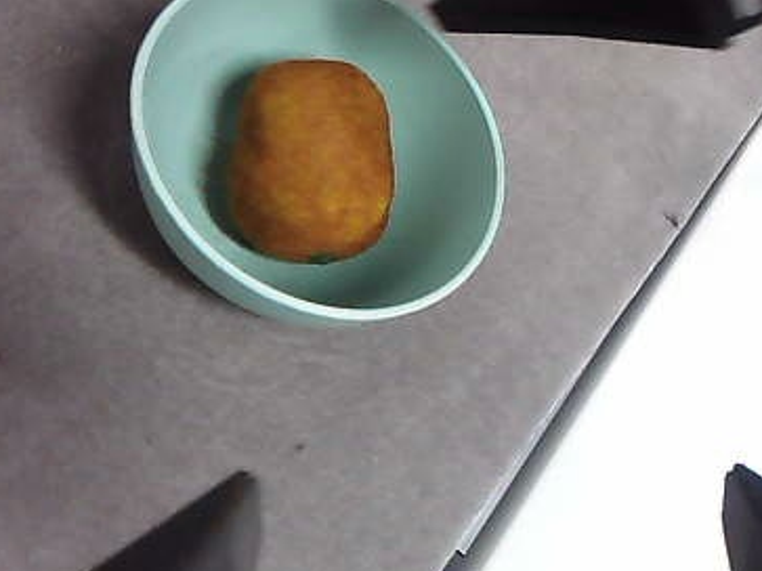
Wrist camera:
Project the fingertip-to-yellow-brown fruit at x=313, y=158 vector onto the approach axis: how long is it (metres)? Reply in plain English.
0.191 m forward.

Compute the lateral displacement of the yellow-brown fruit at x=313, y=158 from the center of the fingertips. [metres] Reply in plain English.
Approximately 0.059 m left.

